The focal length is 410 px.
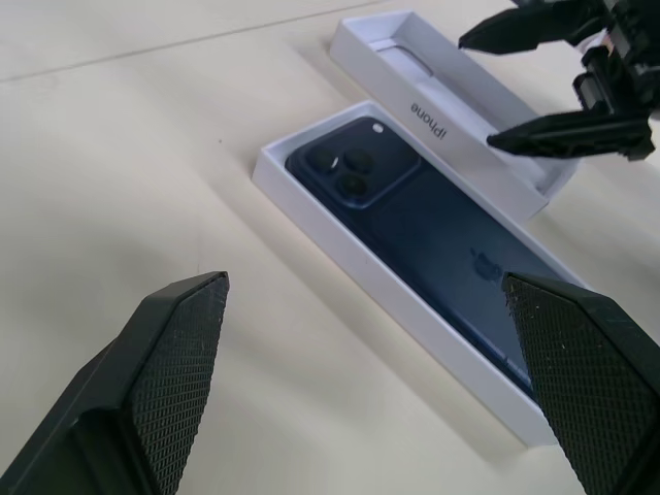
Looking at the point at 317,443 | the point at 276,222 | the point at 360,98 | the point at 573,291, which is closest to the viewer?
the point at 573,291

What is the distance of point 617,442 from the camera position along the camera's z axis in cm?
6.2

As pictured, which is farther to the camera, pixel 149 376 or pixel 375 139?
pixel 375 139

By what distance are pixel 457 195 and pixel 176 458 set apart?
18.2 centimetres

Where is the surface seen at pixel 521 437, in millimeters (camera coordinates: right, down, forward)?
(78, 77, 164)

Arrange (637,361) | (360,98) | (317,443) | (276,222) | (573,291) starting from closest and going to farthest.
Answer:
1. (637,361)
2. (573,291)
3. (317,443)
4. (276,222)
5. (360,98)

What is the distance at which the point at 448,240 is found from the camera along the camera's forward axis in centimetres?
19.1

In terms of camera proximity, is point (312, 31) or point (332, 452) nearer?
point (332, 452)

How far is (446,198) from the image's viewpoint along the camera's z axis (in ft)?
0.683

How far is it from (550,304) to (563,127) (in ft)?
0.511

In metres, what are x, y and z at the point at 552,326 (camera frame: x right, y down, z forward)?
(0.045, 0.016, 0.081)

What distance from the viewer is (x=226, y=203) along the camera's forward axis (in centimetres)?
17.1

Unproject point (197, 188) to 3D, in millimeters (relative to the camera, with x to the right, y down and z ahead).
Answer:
(-56, -25, 170)

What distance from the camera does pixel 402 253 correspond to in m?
0.176

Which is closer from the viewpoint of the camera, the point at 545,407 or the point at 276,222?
the point at 545,407

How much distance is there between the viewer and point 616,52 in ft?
0.695

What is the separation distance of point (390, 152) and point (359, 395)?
124 mm

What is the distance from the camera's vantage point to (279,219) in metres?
0.177

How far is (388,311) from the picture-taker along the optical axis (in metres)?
0.172

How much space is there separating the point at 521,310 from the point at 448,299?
76 mm

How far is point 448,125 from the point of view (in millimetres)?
252

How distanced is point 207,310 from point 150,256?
0.071m

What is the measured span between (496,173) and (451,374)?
0.439ft
